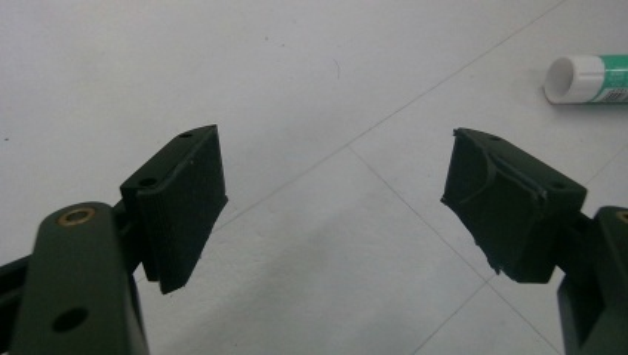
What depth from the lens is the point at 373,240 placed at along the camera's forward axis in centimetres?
14.5

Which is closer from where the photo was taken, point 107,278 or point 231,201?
point 107,278

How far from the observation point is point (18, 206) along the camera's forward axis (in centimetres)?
15.8

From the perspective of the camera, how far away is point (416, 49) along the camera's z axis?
0.209 m

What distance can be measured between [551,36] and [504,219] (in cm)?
19.9

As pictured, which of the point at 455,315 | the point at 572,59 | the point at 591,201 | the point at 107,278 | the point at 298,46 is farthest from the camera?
the point at 298,46

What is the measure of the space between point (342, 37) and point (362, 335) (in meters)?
0.182

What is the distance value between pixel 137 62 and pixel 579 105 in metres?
0.274

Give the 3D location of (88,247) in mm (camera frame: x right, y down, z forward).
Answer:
(-44, 14, 62)

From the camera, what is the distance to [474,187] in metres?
0.093

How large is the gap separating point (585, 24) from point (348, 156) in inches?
7.67

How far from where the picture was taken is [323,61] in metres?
0.206

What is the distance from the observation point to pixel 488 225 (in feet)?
0.291

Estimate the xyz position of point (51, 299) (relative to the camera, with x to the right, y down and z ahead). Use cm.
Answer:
(-4.2, 2.0, 5.2)

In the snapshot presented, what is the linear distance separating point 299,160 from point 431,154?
0.069 metres

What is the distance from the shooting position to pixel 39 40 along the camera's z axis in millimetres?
227

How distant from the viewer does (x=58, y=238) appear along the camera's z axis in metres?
0.064

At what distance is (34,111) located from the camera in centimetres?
19.2

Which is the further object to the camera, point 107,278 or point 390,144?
point 390,144

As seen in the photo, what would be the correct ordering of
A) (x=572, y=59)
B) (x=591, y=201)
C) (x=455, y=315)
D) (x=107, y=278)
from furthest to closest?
(x=572, y=59), (x=591, y=201), (x=455, y=315), (x=107, y=278)

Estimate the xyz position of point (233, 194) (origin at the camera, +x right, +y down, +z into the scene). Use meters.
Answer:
(-0.039, 0.009, 0.159)

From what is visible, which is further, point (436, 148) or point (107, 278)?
point (436, 148)

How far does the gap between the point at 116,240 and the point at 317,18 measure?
0.212 m
